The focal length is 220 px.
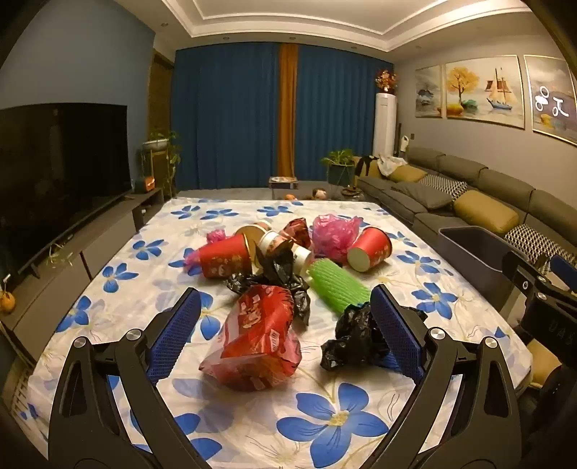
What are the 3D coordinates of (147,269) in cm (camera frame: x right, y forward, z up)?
(-27.0, 36.4, -7.9)

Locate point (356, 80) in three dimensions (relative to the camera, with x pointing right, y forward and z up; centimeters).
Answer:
(113.3, 282.2, 240.0)

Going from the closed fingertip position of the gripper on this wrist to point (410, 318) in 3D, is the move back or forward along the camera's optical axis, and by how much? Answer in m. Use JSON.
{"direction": "back", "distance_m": 0.055}

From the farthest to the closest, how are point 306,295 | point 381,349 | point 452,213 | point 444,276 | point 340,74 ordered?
point 340,74 → point 452,213 → point 444,276 → point 306,295 → point 381,349

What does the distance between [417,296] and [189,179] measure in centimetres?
347.0

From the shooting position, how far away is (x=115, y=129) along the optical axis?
126.8 centimetres

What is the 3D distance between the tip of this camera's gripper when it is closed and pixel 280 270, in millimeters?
170

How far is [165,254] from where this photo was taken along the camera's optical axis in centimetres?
42.0

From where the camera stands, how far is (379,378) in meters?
0.192

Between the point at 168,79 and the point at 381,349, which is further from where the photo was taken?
the point at 168,79

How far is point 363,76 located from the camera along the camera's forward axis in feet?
9.151

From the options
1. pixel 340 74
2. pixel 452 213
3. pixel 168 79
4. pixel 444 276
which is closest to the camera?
pixel 444 276

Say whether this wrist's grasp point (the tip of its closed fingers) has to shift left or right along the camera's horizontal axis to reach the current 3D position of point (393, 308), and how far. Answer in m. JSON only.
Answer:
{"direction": "right", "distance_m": 0.048}

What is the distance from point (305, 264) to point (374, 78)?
3829 mm

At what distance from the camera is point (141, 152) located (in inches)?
72.48

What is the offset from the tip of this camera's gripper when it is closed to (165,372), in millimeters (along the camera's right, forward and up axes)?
(-47, -68, -21)

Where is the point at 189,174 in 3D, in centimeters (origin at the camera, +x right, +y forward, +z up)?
(-151.9, 314.6, 86.5)

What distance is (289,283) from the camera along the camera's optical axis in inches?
11.42

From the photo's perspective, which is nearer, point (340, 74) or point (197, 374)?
point (197, 374)

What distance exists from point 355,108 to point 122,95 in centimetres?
323.2

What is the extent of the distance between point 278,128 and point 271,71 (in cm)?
93.0

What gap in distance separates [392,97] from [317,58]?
1.295m

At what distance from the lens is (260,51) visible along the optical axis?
8.251ft

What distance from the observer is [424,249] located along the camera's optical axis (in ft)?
1.544

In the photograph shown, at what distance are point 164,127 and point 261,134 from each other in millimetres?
1493

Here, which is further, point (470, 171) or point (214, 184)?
point (214, 184)

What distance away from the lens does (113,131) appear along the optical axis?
124.3cm
